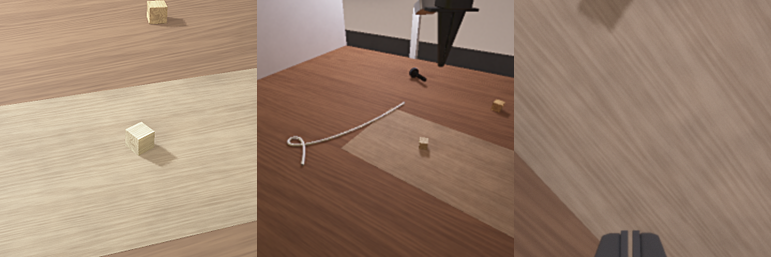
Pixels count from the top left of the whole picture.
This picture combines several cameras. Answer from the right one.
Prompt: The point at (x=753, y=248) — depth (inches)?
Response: 17.5 in.

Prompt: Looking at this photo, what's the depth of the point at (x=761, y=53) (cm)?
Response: 36.0 cm.

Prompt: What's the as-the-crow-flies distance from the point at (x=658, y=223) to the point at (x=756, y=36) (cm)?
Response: 16.0 cm.

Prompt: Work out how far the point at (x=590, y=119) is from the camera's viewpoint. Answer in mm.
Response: 387 mm.

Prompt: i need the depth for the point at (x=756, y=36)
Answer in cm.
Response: 35.4 cm.

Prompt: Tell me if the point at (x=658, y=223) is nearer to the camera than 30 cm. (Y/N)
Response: N.

